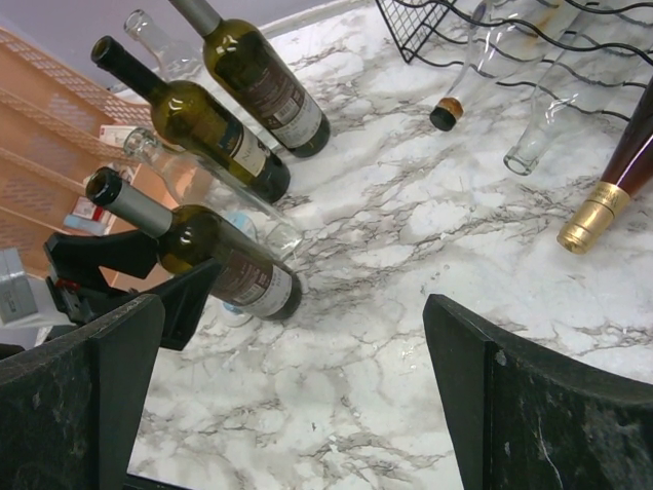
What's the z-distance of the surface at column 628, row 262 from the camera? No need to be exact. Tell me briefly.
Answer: Roughly 42 cm from the viewpoint.
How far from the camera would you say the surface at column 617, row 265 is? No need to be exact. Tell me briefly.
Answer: I'd estimate 42 cm.
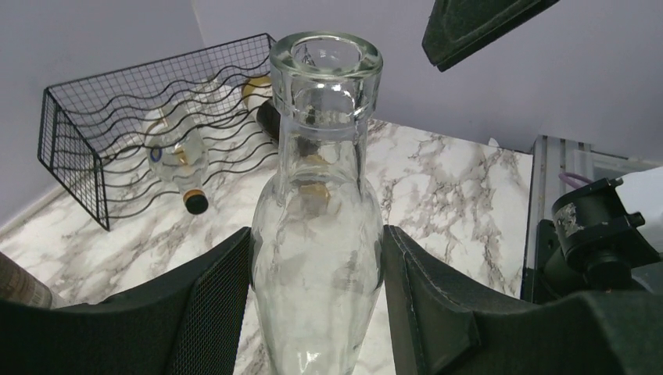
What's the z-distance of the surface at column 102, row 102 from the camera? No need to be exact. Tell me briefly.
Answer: Roughly 62 cm from the viewpoint.
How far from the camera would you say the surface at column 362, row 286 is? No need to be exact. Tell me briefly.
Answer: I'd estimate 12 cm.
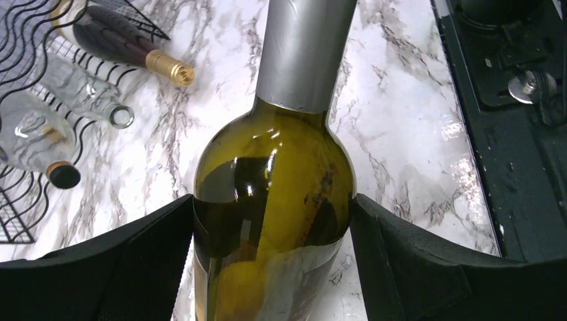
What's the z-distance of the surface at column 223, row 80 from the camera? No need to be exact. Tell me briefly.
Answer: Roughly 37 cm from the viewpoint.
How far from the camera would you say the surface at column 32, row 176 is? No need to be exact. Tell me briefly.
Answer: I'd estimate 47 cm.
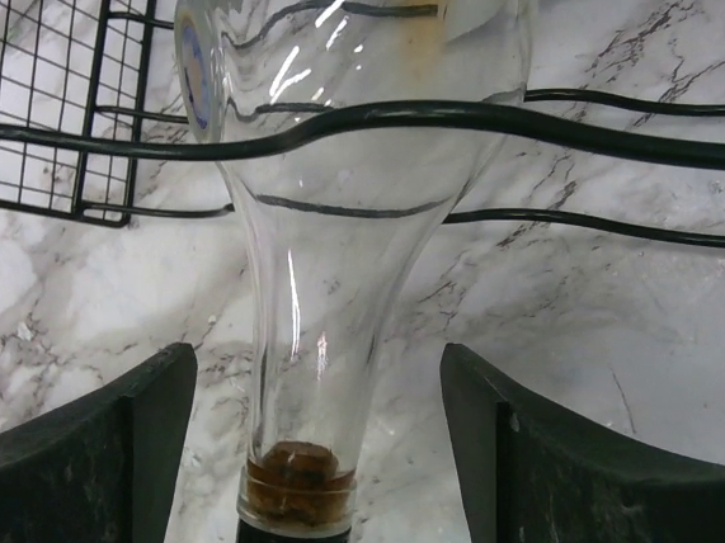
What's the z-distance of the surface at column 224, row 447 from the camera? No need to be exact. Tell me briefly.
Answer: Roughly 22 cm from the viewpoint.
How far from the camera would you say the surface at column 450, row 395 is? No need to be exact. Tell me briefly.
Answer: I'd estimate 14 cm.
